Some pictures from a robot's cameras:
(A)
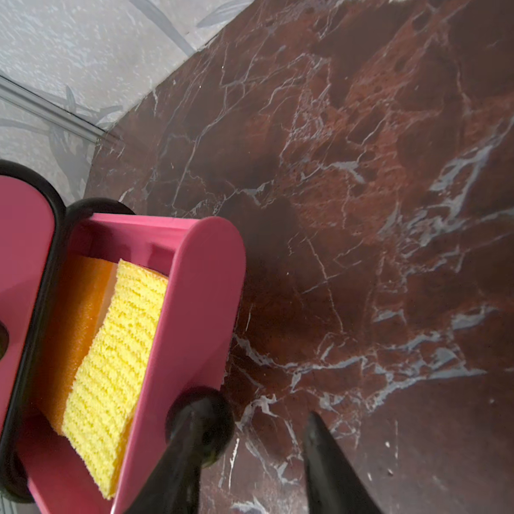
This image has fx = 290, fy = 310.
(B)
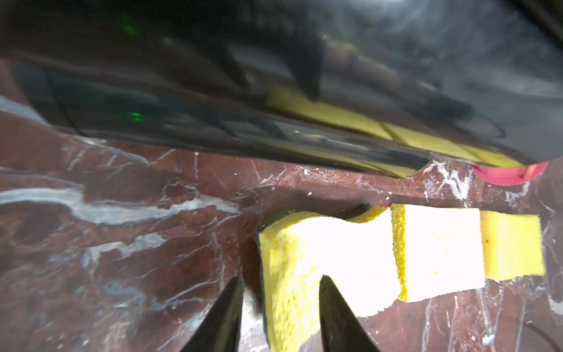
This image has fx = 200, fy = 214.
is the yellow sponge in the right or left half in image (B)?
right
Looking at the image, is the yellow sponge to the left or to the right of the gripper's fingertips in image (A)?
left
